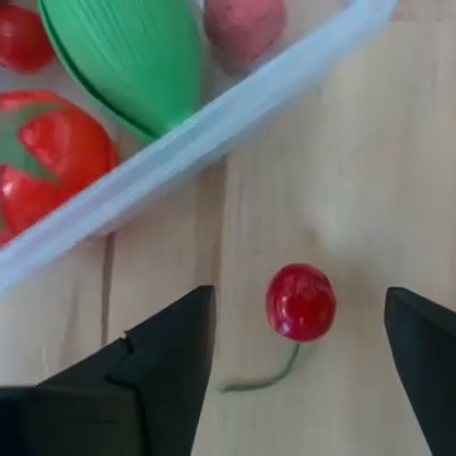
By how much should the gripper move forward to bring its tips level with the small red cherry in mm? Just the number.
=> 24
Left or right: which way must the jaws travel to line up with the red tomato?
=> left
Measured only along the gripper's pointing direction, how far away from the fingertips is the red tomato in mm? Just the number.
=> 16
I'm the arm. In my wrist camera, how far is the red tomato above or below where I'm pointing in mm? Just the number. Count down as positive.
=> -36
